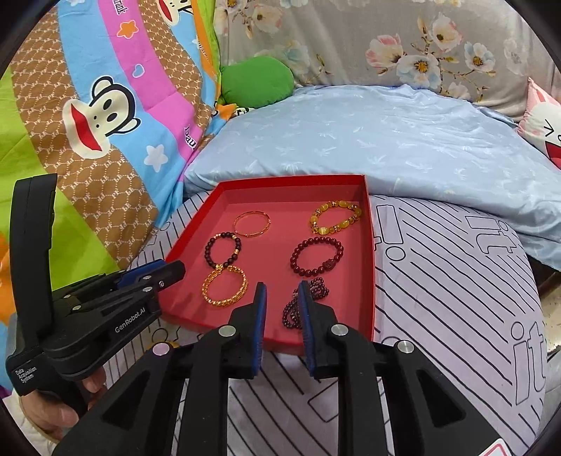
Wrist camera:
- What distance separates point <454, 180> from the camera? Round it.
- It's roughly 11 in from the lens.
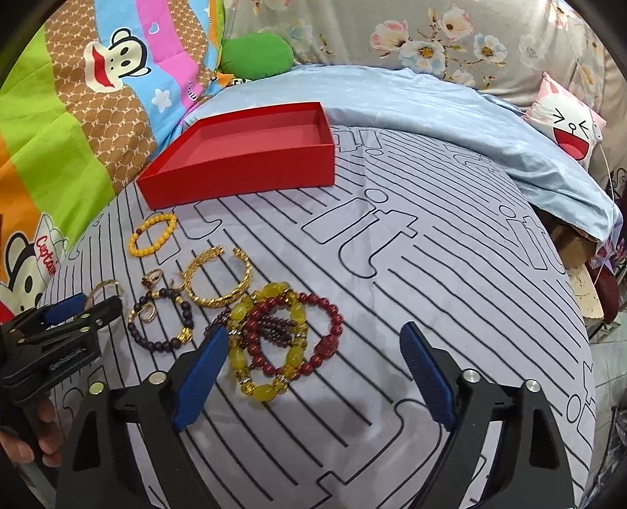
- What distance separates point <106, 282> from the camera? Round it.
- It's roughly 7 in from the lens.
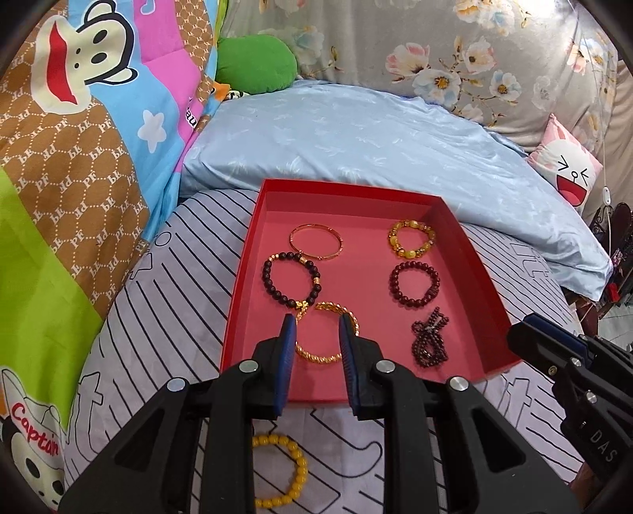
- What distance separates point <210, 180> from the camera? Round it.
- It's roughly 13 in from the lens.
